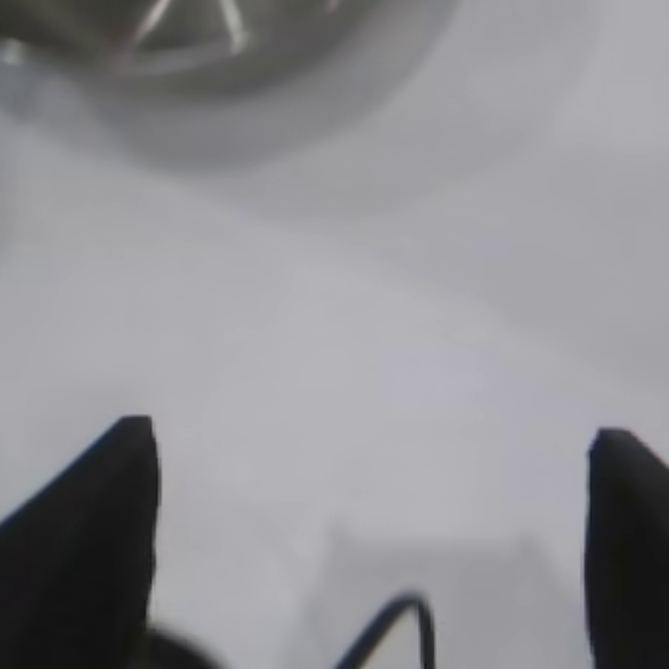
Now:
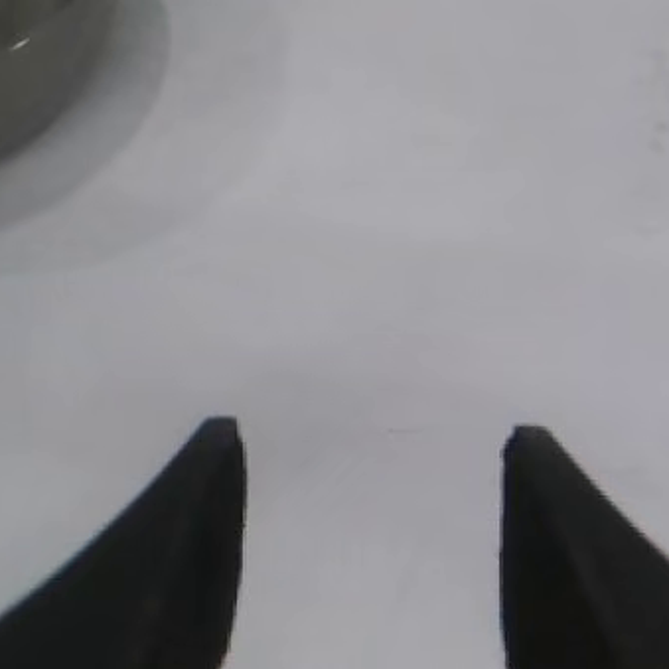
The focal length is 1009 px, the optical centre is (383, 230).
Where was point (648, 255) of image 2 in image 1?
out of view
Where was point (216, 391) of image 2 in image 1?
[473, 405]
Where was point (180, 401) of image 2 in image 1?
[435, 407]
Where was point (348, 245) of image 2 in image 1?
[645, 263]
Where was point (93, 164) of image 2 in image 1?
[382, 106]
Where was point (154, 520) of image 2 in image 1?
on the gripper
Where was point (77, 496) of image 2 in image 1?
[322, 485]
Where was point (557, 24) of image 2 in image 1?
out of view
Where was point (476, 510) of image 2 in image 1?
out of view
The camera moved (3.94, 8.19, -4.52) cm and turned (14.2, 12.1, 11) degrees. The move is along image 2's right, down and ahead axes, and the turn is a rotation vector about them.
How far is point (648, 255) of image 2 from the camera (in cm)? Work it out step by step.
Match in image 1: out of view, so can't triangulate
Depth ~ 39.6 cm
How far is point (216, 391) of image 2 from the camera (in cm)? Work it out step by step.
Match in image 1: (473, 405)
Lens distortion: small
With the camera's turn undone = (473, 405) rotated by (-14.2, -12.1, -11) degrees = (318, 678)
Parallax in y = 678 - 391 = 287 px
Pixels from centre = 678 - 230 = 448 px
Depth = (focal length * move down - pixels from centre * move ahead) / parallax = (1009 * 8.19 - 448 * (-4.52)) / 287 = (8263.71 - (-2024.96)) / 287 = 10288.67 / 287 = 35.8 cm
